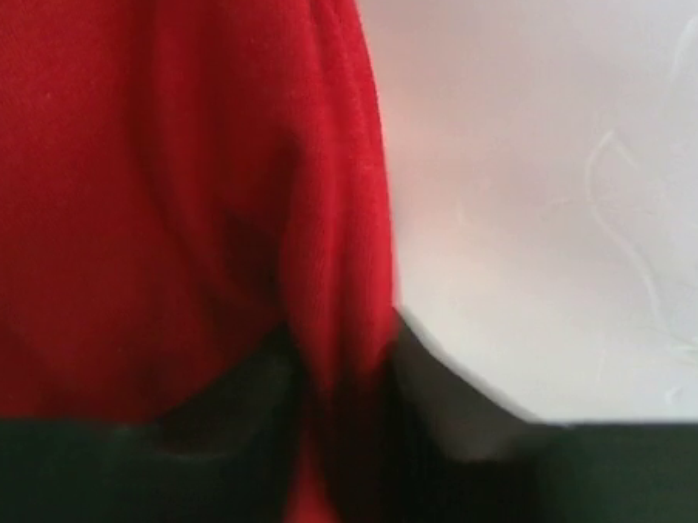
Operator: Need depth of point [644, 312] from the camera. In m, please. Tell me briefly.
Robot: Point [644, 312] sits 0.199 m from the camera.
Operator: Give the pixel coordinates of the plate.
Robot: I can't spot any plate.
Operator: How far is point [250, 159] from me, looking through this camera (m)? Tell me briefly.
Robot: Point [250, 159] is at a depth of 0.119 m.
